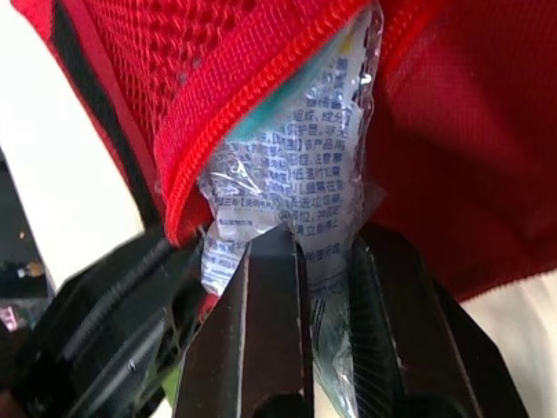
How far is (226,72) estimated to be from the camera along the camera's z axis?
0.08 meters

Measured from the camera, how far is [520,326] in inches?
4.13

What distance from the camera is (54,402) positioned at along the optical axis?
0.13m

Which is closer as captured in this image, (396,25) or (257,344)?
(257,344)

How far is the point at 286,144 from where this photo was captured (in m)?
0.08

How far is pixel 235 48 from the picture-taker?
0.08 metres

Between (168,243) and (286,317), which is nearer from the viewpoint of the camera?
(286,317)

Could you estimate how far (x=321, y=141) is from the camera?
7.9 centimetres

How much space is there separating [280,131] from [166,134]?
26mm

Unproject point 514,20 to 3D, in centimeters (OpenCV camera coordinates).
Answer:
(3.3, -2.6, 7.6)

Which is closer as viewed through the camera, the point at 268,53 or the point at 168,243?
the point at 268,53

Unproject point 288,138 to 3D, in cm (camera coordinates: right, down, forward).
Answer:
(0.2, -1.0, 7.9)

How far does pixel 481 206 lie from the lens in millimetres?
95

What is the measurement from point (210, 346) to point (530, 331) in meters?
0.07

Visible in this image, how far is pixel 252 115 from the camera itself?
82 mm

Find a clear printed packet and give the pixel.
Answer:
[299,153]

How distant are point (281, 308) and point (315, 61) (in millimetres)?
34

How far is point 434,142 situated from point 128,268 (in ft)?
0.23
